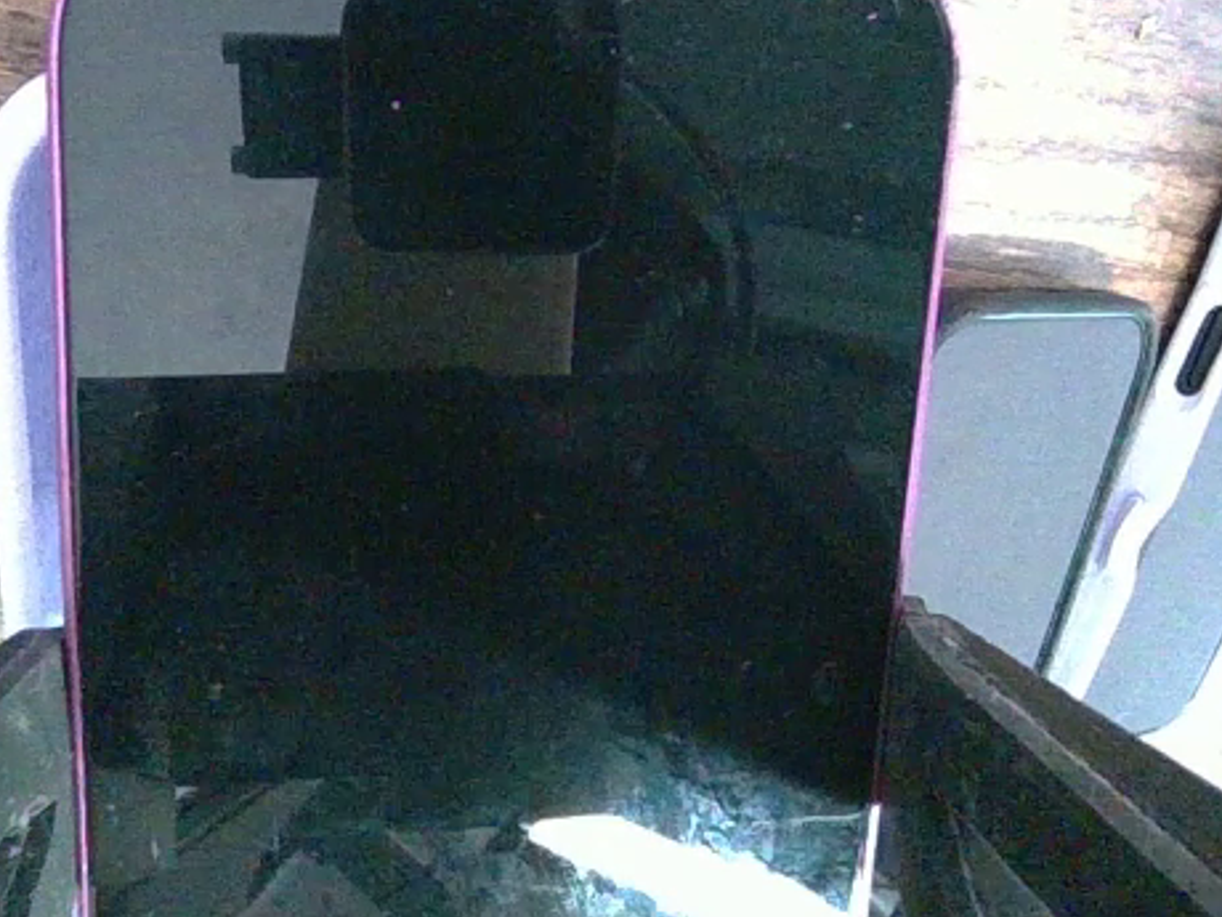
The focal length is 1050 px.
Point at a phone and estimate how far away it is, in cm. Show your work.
Position in the image: (498, 243)
Edges: (65, 411), (915, 411)
Span in pixels = 915 - 65 = 850 px
Physical span: about 6.9 cm
Distance = focal length * physical span / span in pixels = 1050 * 6.9 / 850 = 8.5 cm
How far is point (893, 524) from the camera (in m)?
0.087
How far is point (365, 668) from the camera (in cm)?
8.5
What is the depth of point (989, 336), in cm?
16.3
